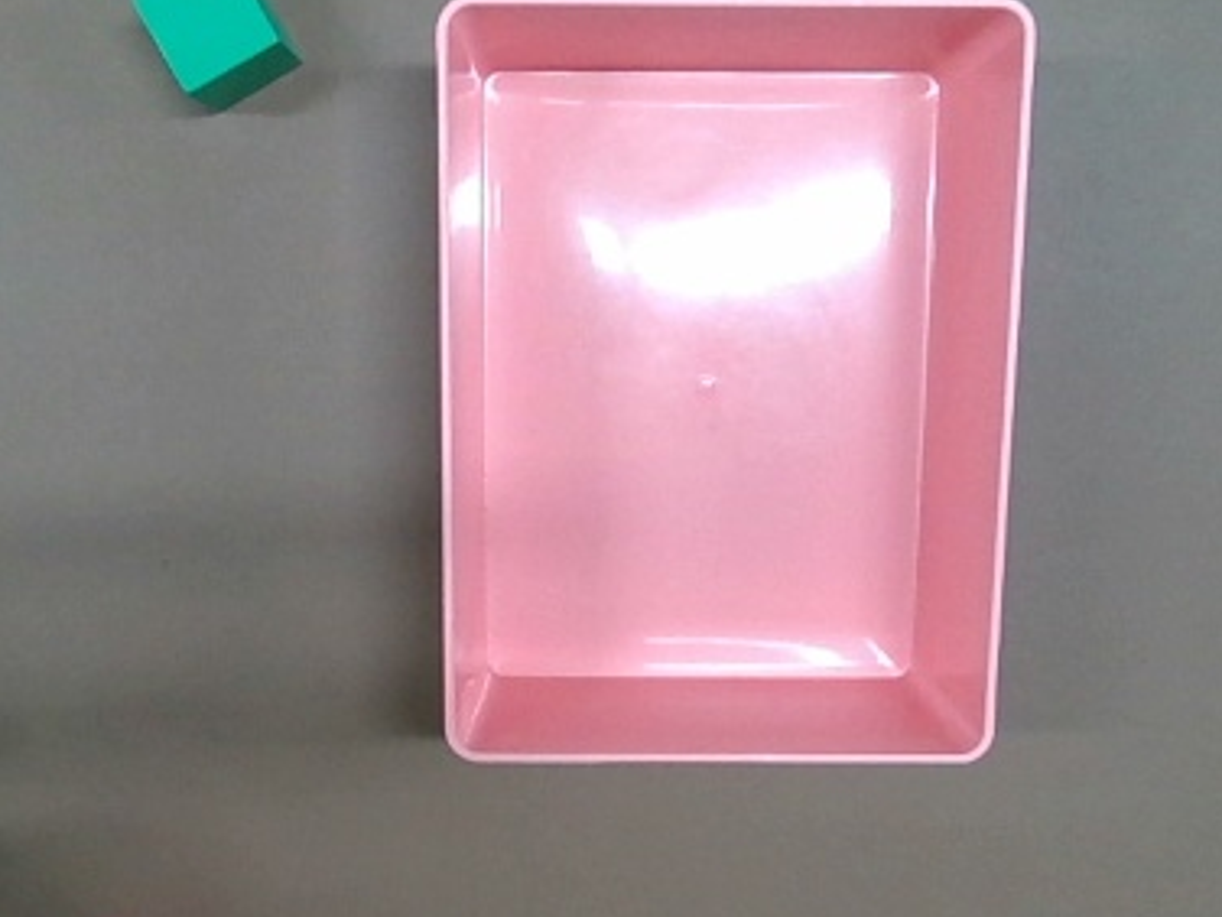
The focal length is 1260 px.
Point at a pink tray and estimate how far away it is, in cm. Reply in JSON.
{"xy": [736, 209], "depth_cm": 60.8}
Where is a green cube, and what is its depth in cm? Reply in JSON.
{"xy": [222, 43], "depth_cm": 55.2}
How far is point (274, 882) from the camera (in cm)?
67.3
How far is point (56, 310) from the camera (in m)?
0.62
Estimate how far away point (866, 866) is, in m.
0.67
